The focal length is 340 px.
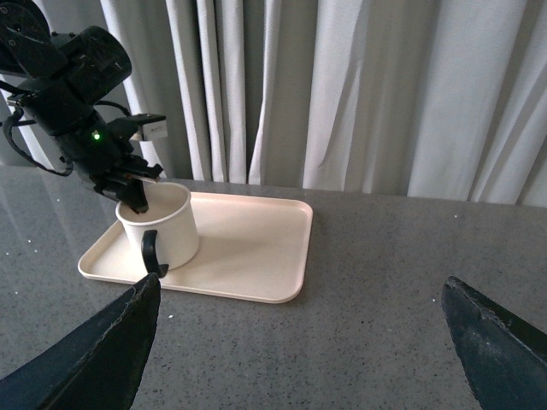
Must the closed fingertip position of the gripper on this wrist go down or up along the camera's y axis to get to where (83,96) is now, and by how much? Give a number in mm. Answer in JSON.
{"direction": "up", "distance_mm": 133}

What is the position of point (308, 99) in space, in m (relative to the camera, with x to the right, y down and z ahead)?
(0.059, -0.184, 0.570)

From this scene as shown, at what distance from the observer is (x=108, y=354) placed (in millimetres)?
72

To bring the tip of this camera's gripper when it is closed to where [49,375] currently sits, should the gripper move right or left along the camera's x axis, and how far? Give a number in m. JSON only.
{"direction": "left", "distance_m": 0.049}

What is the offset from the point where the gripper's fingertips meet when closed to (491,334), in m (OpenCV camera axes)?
(0.043, 0.007, -0.022)

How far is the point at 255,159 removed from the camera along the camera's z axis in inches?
24.73

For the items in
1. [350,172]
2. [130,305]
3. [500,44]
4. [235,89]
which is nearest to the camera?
[130,305]

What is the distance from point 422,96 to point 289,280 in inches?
13.79

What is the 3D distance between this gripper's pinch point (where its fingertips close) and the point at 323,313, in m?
0.32

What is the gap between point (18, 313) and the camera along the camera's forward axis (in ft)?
1.33

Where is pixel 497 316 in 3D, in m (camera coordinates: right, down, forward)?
(0.052, 0.025, 0.079)

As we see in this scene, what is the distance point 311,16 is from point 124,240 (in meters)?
0.44

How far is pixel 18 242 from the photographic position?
522 mm

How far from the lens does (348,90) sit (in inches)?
19.84

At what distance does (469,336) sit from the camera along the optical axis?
86mm

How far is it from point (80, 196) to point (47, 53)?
15.71 inches

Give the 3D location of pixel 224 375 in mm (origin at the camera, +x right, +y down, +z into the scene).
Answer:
(-49, 164, 334)

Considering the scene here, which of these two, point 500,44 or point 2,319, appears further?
point 500,44

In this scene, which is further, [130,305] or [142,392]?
[142,392]

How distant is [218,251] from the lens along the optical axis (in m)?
0.49

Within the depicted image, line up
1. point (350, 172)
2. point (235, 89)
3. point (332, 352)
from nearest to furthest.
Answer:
point (332, 352) → point (235, 89) → point (350, 172)

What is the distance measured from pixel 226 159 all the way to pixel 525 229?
514mm

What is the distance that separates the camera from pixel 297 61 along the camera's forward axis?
534 mm

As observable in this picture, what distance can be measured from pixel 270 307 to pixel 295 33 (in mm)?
397

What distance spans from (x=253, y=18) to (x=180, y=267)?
376mm

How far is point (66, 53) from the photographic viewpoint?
0.31 metres

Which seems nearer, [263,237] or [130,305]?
[130,305]
